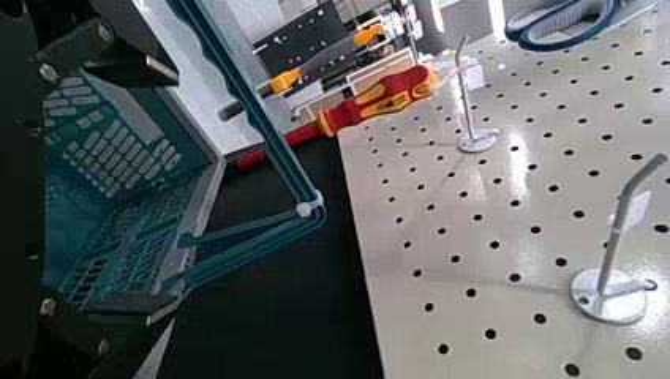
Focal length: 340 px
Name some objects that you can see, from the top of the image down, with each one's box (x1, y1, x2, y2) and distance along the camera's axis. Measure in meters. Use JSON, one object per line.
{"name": "white perforated pegboard", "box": [340, 3, 670, 379], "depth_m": 0.234}
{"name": "orange handled screwdriver", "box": [226, 65, 438, 172], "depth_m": 0.262}
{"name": "teal plastic basket", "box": [43, 73, 213, 308], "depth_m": 0.352}

